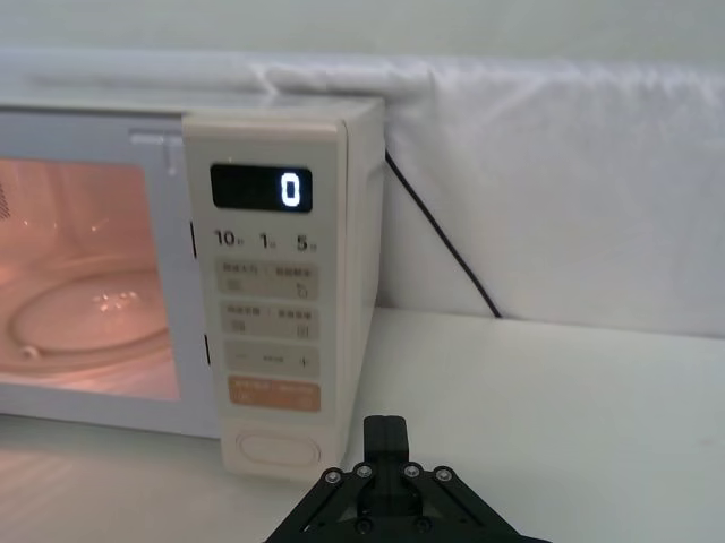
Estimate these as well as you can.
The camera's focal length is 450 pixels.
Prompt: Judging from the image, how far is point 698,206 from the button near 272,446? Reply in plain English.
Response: 19.1in

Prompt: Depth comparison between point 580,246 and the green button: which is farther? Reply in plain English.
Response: I can't tell, because I don't see any green button.

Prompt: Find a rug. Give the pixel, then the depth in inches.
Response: I can't answer that: there isn't a rug in the photo.

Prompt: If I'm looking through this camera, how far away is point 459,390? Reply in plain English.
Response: Somewhere near 17.0in.

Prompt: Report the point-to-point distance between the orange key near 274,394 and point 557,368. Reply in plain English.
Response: Around 12.9in.

